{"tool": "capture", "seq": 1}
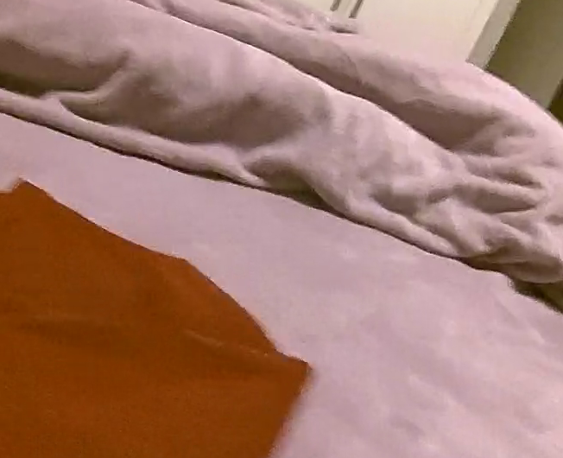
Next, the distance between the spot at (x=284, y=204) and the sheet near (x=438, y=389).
23.0 cm
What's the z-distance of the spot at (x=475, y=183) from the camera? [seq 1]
64.9 cm
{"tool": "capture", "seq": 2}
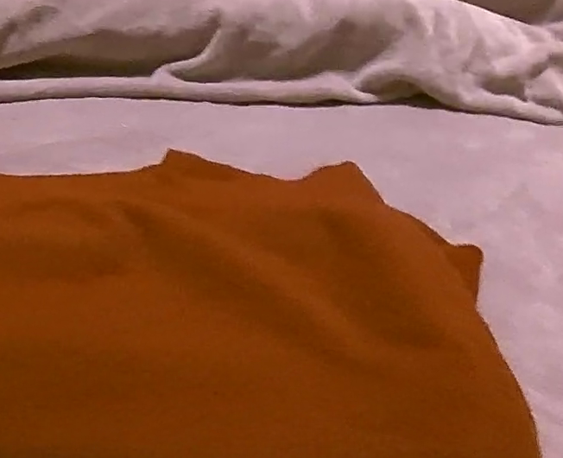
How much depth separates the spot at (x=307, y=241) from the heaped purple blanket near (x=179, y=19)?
23.4 cm
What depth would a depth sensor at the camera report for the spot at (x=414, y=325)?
24.8 cm
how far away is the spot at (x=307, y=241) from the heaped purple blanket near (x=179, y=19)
32.0 cm
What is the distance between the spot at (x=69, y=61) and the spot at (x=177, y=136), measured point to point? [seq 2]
16.9 cm
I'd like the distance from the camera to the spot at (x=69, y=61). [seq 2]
55.8 cm
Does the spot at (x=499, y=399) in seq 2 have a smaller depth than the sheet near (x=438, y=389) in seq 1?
yes
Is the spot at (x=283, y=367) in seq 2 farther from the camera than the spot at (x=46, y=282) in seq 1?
no
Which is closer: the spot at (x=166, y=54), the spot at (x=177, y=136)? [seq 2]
the spot at (x=177, y=136)
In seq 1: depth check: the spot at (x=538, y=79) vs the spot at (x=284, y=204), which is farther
the spot at (x=538, y=79)
